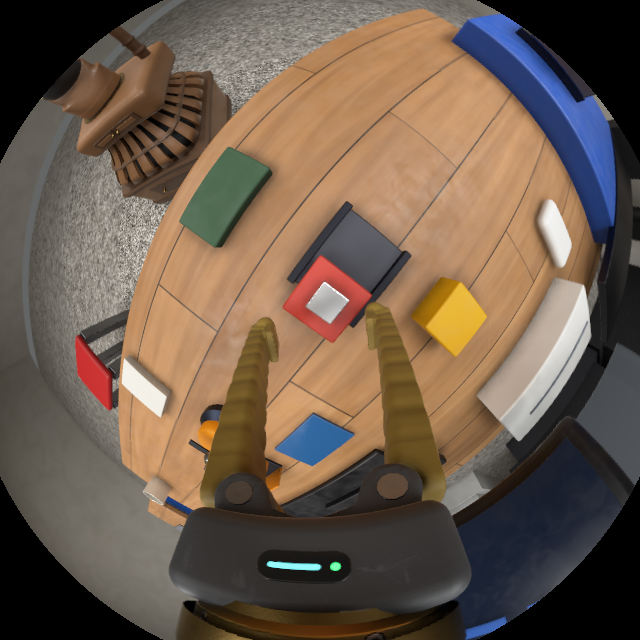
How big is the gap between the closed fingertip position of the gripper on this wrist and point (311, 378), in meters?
0.14

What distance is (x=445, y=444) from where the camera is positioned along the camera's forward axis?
1.324 feet

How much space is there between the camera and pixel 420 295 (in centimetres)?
29.5

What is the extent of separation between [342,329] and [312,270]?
7.7 centimetres

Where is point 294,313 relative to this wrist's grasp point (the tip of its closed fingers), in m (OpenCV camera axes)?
(-0.031, -0.017, 0.014)

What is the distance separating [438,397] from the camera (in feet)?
1.16

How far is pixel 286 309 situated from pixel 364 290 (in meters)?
0.09

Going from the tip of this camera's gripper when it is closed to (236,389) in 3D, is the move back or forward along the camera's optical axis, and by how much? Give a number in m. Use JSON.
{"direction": "back", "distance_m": 0.122}

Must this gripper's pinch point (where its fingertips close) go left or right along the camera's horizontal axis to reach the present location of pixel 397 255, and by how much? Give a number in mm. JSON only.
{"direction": "right", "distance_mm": 101}

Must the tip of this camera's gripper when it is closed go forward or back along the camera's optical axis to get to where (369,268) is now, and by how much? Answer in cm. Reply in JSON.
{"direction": "forward", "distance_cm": 3.3}

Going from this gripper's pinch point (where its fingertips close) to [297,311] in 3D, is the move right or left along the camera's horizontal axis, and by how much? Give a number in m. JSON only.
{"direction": "left", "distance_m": 0.027}

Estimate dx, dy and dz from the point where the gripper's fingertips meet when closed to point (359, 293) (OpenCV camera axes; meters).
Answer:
(0.044, -0.039, 0.006)

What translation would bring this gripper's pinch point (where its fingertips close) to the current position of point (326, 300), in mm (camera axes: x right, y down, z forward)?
(6, -30, -1)

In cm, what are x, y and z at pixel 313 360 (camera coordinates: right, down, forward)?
(-1.0, 6.2, 32.7)

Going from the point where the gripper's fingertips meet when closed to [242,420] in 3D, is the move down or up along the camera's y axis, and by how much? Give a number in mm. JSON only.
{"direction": "down", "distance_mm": 37}

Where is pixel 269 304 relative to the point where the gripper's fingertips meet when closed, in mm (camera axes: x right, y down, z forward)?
(-73, -31, 67)

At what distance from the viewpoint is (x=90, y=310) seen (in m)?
1.09

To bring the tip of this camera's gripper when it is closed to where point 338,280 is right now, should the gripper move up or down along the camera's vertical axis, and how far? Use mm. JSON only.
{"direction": "up", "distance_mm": 53}

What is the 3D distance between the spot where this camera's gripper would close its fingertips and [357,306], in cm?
5.0

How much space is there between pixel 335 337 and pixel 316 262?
91mm
